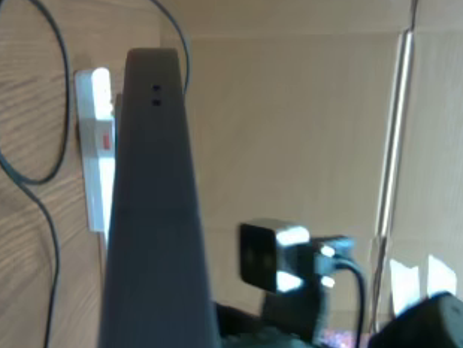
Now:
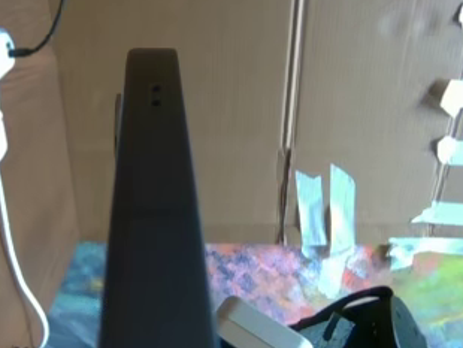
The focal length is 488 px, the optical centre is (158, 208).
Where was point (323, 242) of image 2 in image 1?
hidden
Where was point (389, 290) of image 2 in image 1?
moved
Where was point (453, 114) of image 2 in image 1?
out of view
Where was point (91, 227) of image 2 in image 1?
hidden
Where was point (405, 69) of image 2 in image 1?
out of view
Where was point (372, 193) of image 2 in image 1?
out of view
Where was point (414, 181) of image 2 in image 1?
out of view
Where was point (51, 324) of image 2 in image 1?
out of view
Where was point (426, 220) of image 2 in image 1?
out of view
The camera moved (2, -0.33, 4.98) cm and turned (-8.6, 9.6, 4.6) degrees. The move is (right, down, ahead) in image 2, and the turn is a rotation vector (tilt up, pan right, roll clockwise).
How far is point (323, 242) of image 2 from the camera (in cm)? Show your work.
Same point in image 1: hidden, so can't triangulate
Depth by eye ≈ 102.6 cm
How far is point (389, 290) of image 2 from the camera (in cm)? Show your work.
Same point in image 1: it moved, so can't triangulate
Depth by eye ≈ 27.6 cm
